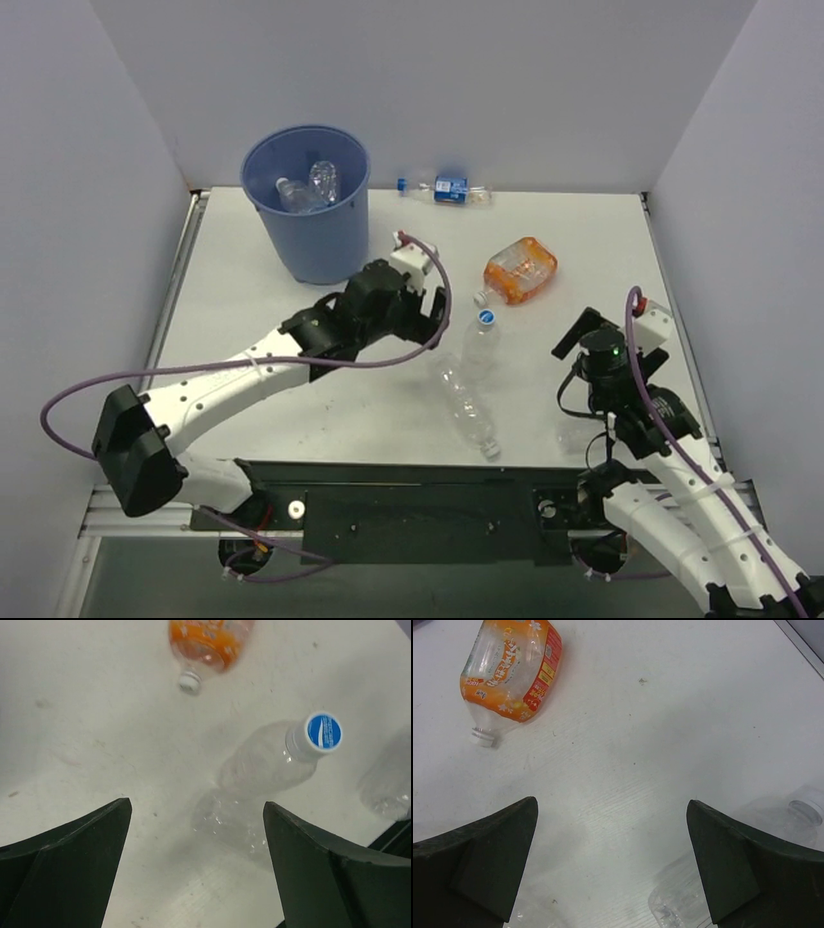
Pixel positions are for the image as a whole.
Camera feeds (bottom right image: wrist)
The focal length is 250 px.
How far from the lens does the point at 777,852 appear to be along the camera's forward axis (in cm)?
7.2

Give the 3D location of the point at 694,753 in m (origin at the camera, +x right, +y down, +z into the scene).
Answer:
(0.095, -0.024, 0.312)

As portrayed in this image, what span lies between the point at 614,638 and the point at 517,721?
18.4cm

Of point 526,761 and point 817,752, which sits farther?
point 526,761

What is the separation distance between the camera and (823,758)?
27.9 cm

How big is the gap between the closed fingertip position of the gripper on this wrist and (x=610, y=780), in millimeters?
181

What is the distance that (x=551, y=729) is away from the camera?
0.363 m

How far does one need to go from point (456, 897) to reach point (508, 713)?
11.93 inches

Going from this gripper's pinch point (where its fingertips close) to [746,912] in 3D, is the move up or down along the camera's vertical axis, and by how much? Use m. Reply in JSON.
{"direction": "down", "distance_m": 0.028}

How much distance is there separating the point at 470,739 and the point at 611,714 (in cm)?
20.5

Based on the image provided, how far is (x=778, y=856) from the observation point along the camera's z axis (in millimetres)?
68

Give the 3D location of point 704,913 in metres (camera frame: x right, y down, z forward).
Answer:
(0.097, 0.156, 0.278)

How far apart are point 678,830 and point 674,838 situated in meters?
0.011

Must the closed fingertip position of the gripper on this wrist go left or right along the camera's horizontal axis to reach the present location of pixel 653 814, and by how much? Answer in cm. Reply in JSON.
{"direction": "right", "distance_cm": 4.7}

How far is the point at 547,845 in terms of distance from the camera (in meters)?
0.334

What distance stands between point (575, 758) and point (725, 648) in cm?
24.4

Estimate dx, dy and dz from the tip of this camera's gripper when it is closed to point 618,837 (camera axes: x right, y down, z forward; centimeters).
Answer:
(0.5, 6.2, 16.5)

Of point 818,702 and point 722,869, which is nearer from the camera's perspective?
point 722,869

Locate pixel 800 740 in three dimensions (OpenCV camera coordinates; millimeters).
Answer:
(210, -38, 288)

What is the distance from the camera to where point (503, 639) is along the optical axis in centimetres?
33.8

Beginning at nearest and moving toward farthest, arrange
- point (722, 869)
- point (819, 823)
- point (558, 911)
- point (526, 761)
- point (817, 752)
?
point (722, 869) → point (819, 823) → point (817, 752) → point (558, 911) → point (526, 761)

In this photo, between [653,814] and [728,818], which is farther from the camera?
[653,814]

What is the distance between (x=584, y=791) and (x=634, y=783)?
0.219 feet

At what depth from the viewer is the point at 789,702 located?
0.297 m

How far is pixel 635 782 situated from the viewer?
0.322m

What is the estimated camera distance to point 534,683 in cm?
33.3

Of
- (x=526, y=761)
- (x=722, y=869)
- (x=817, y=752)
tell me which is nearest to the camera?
(x=722, y=869)
